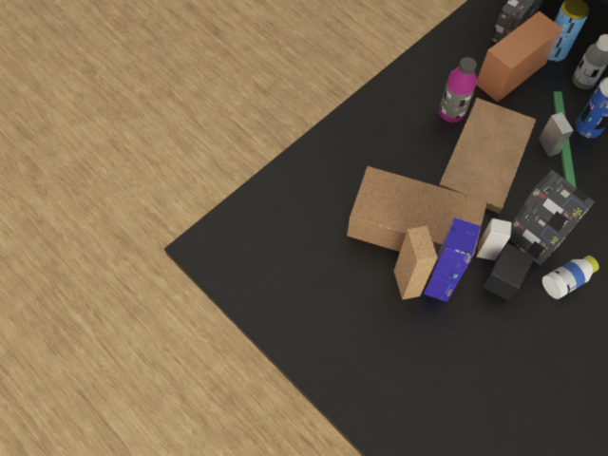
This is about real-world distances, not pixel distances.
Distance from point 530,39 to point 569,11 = 3.6 inches
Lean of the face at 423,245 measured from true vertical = 90 deg
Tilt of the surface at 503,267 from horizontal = 0 deg
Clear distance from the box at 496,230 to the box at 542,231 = 1.1 inches
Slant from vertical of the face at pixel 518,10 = 89 deg
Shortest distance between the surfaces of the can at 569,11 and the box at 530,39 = 0.4 inches
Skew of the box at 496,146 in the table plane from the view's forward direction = 24 deg
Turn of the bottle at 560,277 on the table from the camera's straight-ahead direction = 59 deg
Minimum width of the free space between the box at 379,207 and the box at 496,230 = 0.5 inches
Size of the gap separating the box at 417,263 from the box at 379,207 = 0.9 inches
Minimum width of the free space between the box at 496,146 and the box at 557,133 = 0.7 inches
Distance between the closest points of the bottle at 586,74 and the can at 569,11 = 1.5 inches
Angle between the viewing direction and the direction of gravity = 26 deg
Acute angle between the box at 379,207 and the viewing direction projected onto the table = 72 deg
